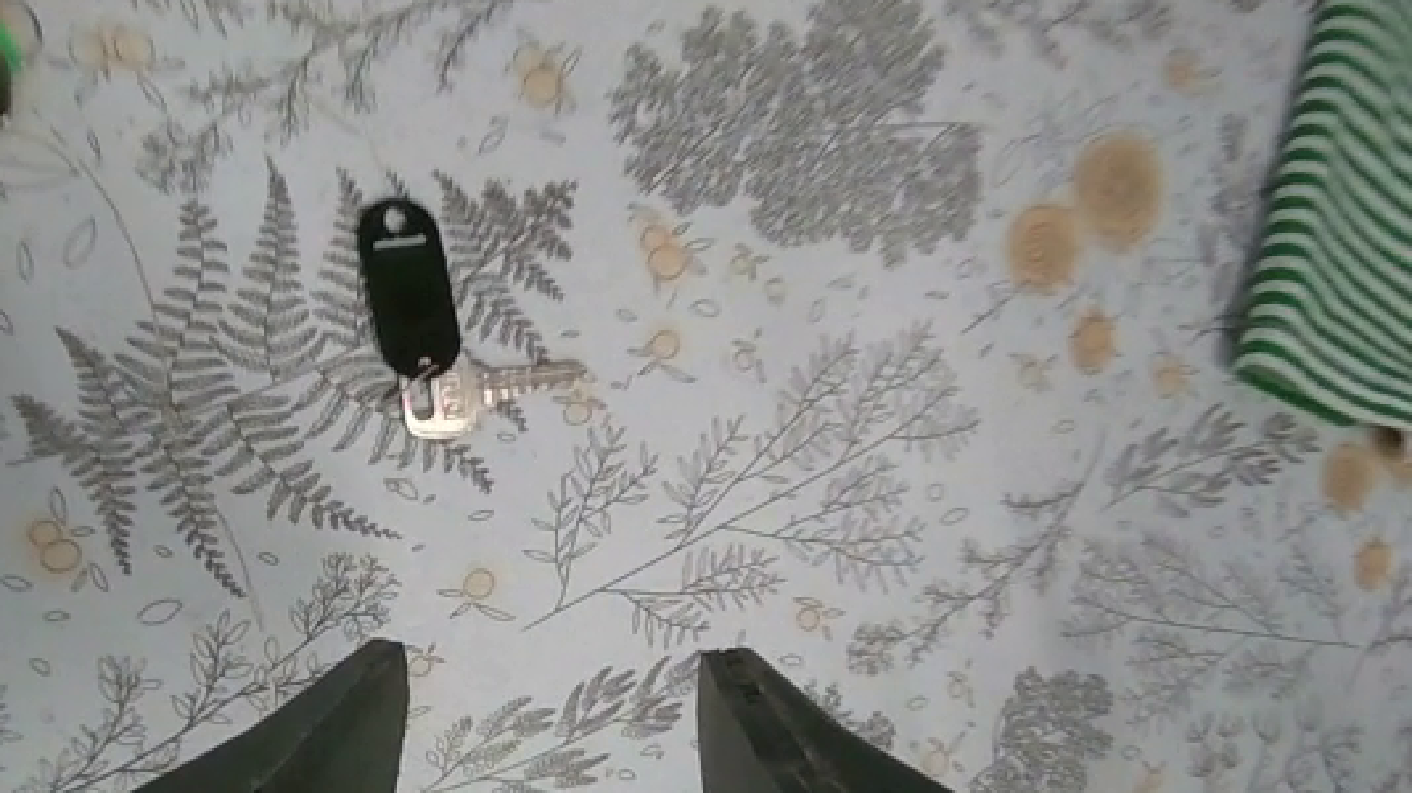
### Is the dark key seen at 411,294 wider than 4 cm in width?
nope

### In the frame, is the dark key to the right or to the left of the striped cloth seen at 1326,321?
left

